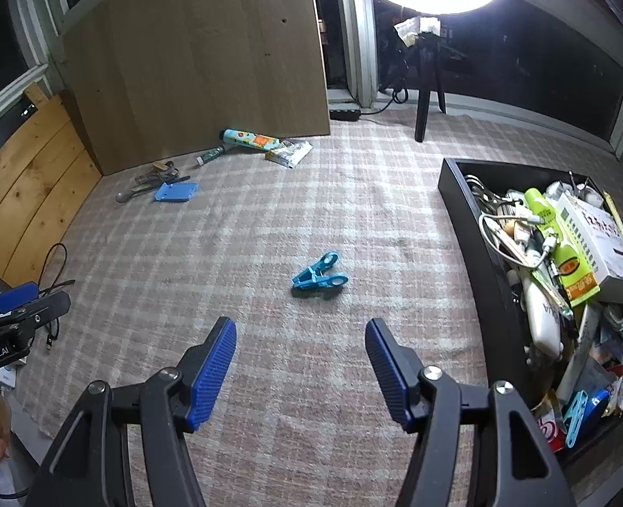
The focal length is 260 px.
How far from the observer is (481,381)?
0.173 meters

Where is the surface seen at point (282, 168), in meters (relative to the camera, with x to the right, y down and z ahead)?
(-0.040, -0.120, 0.360)

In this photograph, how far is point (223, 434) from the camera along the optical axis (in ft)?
0.575

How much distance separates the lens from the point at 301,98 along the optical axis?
35.8 cm

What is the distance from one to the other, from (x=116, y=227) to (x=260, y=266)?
280 mm

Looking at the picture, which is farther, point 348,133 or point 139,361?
point 348,133

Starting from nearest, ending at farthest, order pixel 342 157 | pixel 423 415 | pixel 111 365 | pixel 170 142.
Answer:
pixel 423 415 → pixel 111 365 → pixel 342 157 → pixel 170 142

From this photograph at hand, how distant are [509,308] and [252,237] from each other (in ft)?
0.873

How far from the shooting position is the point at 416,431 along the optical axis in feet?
0.212

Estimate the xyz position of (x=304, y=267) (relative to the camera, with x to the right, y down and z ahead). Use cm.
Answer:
(-0.7, 1.3, 26.2)

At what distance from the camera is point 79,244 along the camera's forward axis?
340 mm

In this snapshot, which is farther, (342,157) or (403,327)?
(342,157)

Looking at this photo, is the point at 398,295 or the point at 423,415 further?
the point at 398,295

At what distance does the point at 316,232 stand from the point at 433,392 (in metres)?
0.229

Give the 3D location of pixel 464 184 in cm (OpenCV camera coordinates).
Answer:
(16.4, -7.3, 24.1)

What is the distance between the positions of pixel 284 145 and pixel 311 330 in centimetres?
28.2

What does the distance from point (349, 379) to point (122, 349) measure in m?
0.242

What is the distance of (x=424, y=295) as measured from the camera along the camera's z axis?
22.8 cm

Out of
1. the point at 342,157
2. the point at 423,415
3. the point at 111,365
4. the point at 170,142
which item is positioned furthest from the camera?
the point at 170,142

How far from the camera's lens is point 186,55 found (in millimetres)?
302

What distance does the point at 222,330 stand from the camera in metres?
0.103

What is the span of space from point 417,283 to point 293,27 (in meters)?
0.377

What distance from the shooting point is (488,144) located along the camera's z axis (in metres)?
0.354
